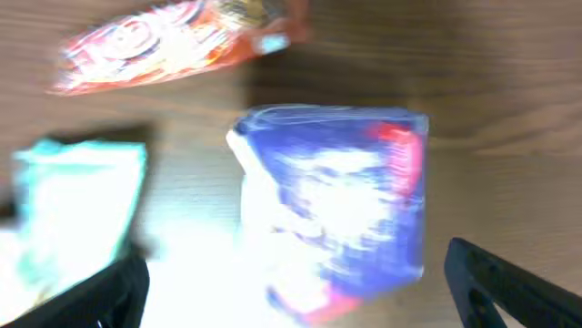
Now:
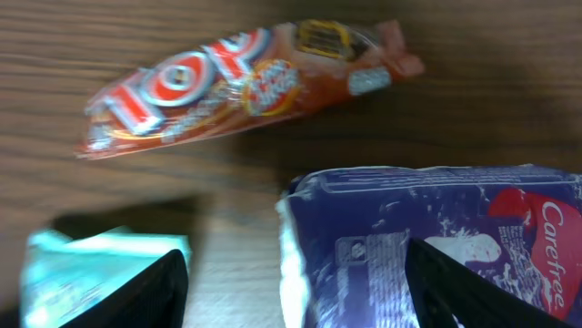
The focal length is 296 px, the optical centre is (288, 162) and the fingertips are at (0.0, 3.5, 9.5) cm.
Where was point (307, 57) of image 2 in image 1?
[229, 24]
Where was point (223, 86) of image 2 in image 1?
[163, 43]
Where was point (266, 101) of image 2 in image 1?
[199, 56]
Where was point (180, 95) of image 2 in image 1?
[129, 49]
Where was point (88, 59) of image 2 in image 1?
[48, 15]
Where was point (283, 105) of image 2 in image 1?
[211, 59]
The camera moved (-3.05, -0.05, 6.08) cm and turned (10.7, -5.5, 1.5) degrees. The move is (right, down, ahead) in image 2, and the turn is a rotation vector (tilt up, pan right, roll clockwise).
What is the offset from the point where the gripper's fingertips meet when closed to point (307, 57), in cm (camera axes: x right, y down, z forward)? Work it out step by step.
Same point in image 1: (229, 24)
Lens distortion: small
Corrected for the turn = (229, 24) rotated by (-10.7, 5.5, -1.5) degrees = (258, 89)
Disparity in x = 258 - 307 = -49 px
Pixels from centre = 258 - 288 = -30 px
Depth = (focal length * move right - pixels from centre * move ahead) / disparity = (296 * (-3.05) - (-30) * 6.08) / (-49) = (-902.8 - (-182.4)) / (-49) = -720.4 / (-49) = 14.7 cm
Right of the camera = (x - centre x) * depth / focal length = (307 - 288) * 14.7 / 296 = 0.9 cm
Down from the camera = (y - centre y) * depth / focal length = (57 - 162) * 14.7 / 296 = -5.2 cm
Offset = (right, down, depth) - fingertips = (0.9, -5.2, 14.7) - (0.0, 3.5, 9.5) = (0.9, -8.7, 5.2) cm
Is that point where the fingertips would close? no
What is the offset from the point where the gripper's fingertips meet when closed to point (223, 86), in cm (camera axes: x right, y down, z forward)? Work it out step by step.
Same point in image 1: (163, 43)
Lens distortion: small, but the point shifts too little to triangulate reliably
Depth by eye: about 13.9 cm
Right of the camera = (x - centre x) * depth / focal length = (223 - 288) * 13.9 / 296 = -3.1 cm
Down from the camera = (y - centre y) * depth / focal length = (86 - 162) * 13.9 / 296 = -3.6 cm
Offset = (right, down, depth) - fingertips = (-3.1, -3.6, 13.9) - (0.0, 3.5, 9.5) = (-3.1, -7.1, 4.4) cm
Is that point where the fingertips would close? no
